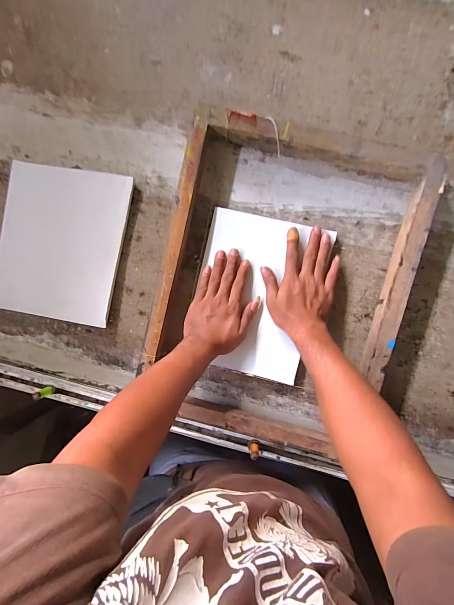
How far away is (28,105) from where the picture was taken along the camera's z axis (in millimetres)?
573

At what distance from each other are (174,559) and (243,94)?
2.126 ft

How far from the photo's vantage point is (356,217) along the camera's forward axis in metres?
0.546

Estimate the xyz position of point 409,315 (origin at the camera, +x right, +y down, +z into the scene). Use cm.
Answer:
(31.3, 2.6, 53.8)

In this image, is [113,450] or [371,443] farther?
[371,443]

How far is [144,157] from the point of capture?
1.859 ft

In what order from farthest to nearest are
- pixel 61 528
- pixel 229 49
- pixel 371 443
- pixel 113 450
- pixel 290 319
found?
pixel 229 49 > pixel 290 319 > pixel 371 443 > pixel 113 450 > pixel 61 528

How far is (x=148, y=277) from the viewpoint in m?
0.573

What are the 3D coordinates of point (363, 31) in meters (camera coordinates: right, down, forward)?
(0.217, -0.428, 0.538)

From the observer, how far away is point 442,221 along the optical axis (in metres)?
0.531

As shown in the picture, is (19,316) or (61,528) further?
(19,316)

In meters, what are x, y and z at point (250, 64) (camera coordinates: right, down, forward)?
(0.038, -0.394, 0.555)

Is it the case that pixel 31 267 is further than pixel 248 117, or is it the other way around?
pixel 31 267

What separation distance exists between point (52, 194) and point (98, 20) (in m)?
0.300

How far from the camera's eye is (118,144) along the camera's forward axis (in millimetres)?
570

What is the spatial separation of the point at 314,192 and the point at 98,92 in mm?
413

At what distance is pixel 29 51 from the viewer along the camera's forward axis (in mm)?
573

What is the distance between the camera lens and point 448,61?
0.523m

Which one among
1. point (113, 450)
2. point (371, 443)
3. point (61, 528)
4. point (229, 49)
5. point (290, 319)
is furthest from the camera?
point (229, 49)

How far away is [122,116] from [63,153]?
12.3 centimetres

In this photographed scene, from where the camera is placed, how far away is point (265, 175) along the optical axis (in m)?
0.556

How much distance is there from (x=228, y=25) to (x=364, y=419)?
646 mm

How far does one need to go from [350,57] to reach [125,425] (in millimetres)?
647
